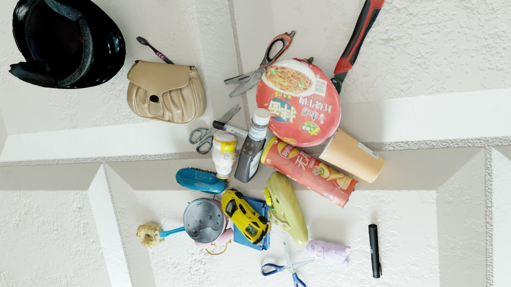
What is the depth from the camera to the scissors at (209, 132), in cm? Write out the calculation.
Edges: (192, 144), (240, 106)
Actual size across the view ≈ 15.5 cm
Size in pixels = √((240 − 192)² + (144 − 106)²) = 61 px
Focal length ≈ 370 px
Distance from the camera = focal length × actual size / size in pixels = 370 × 15.5 / 61 = 94.0 cm
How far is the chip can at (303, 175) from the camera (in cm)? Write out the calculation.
Edges: (264, 147), (350, 195)
Actual size across the view ≈ 22.2 cm
Size in pixels = √((350 − 264)² + (195 − 147)²) = 98 px
Distance from the camera = focal length × actual size / size in pixels = 370 × 22.2 / 98 = 83.8 cm
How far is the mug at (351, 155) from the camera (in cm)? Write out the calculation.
Edges: (328, 142), (378, 175)
Actual size across the view ≈ 12.9 cm
Size in pixels = √((378 − 328)² + (175 − 142)²) = 60 px
Distance from the camera = focal length × actual size / size in pixels = 370 × 12.9 / 60 = 79.5 cm
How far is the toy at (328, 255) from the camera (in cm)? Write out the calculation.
Edges: (305, 246), (347, 256)
Actual size across the view ≈ 10.4 cm
Size in pixels = √((347 − 305)² + (256 − 246)²) = 43 px
Distance from the camera = focal length × actual size / size in pixels = 370 × 10.4 / 43 = 89.5 cm
